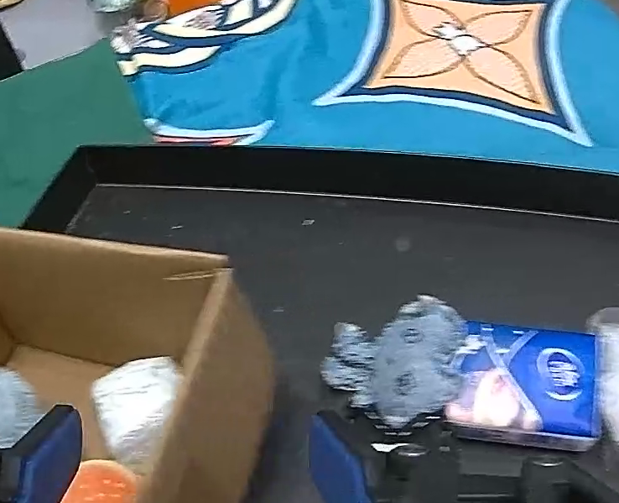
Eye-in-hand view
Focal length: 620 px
By my estimate, the small grey plush near x=403, y=358 is 27 centimeters from the camera.
Comparing the blue tissue pack near x=529, y=388 and pixel x=597, y=179, the smaller distance from the camera belongs to the blue tissue pack near x=529, y=388.
The depth of the black tray near x=429, y=236 is 34 centimeters.
Pixel x=30, y=74 has a depth from the camera of 51 centimeters.
Measured from the camera, pixel x=559, y=118 is 39 centimeters away.
From the black tray near x=429, y=236 to pixel x=597, y=179 it is 10 centimeters.
The extra depth of pixel x=487, y=323 over pixel x=517, y=453 is 4 centimeters.
